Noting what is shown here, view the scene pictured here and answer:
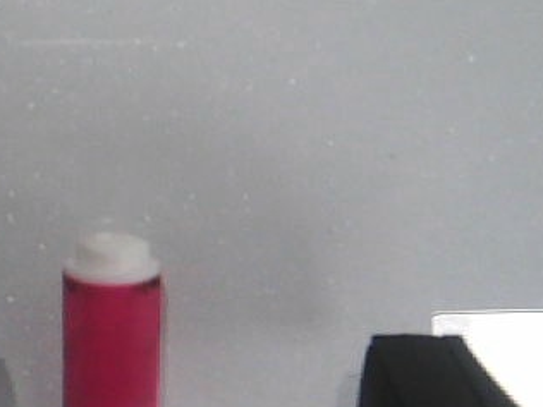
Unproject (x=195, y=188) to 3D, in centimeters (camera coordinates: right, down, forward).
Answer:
(-1.3, -0.3, 14.7)

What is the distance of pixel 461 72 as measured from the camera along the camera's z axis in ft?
0.497

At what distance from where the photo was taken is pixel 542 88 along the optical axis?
154 millimetres

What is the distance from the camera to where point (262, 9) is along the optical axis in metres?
0.145

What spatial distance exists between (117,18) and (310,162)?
0.042 m

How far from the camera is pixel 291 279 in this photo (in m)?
0.151

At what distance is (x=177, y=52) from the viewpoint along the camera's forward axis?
144 millimetres

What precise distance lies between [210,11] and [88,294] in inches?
2.06

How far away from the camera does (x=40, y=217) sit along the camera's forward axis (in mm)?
144

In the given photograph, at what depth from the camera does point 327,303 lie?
0.502 ft

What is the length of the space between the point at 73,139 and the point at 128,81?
0.014m

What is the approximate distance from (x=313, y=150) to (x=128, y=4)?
4.1 cm

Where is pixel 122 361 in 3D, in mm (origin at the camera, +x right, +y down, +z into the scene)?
(-24, 26, 135)

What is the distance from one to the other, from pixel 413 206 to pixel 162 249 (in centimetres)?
4.5

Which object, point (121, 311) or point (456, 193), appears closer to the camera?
point (121, 311)

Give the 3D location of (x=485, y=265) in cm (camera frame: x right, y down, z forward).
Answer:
(3.8, 1.1, 15.6)

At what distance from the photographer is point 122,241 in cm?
14.2

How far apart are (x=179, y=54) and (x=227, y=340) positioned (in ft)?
0.169

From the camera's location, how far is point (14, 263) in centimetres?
14.4

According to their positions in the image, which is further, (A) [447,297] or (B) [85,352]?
(A) [447,297]

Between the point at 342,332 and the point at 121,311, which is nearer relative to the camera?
the point at 121,311
